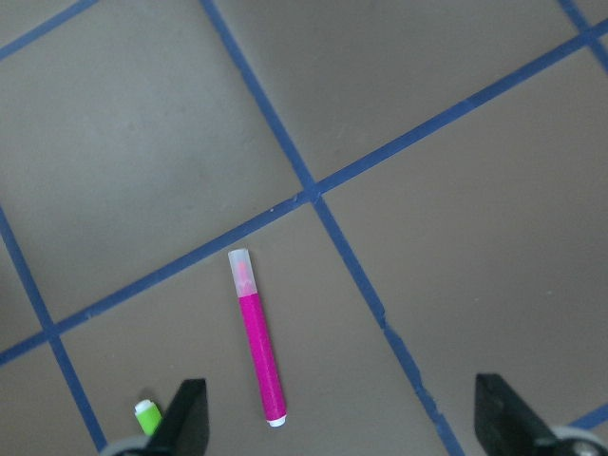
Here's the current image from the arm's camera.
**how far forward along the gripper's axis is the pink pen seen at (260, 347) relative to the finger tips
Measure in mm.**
164 millimetres.

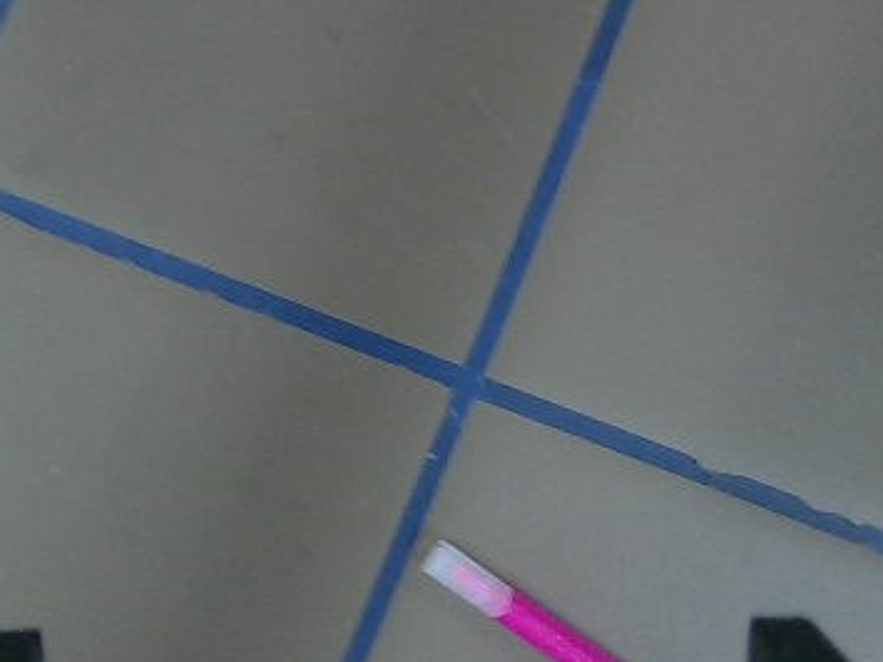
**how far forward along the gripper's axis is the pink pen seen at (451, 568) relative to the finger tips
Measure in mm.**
317 millimetres.

